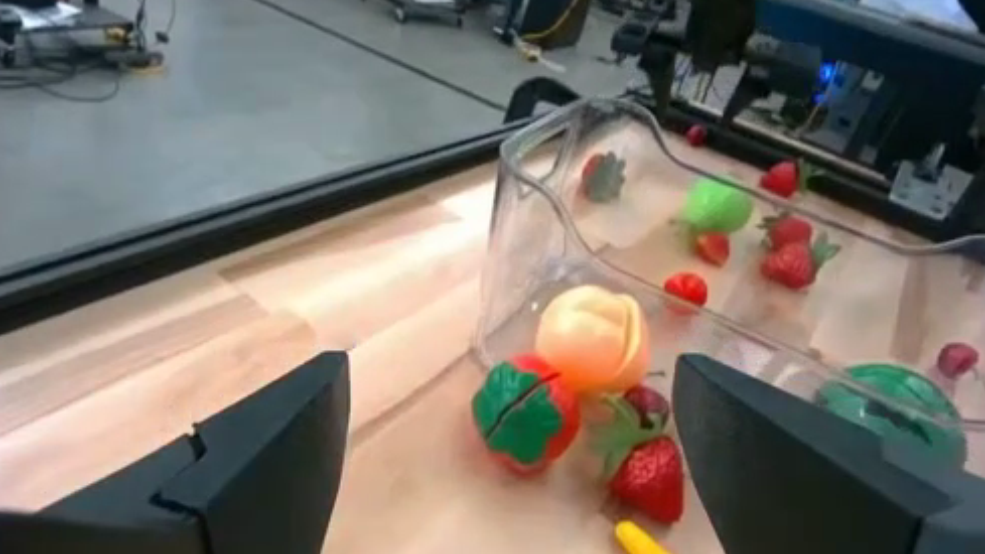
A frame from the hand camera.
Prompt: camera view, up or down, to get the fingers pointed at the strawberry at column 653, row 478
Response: Down

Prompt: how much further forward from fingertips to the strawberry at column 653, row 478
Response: 0.135 m

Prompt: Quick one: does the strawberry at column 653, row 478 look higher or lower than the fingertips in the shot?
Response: Lower

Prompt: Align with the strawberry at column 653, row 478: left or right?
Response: Right

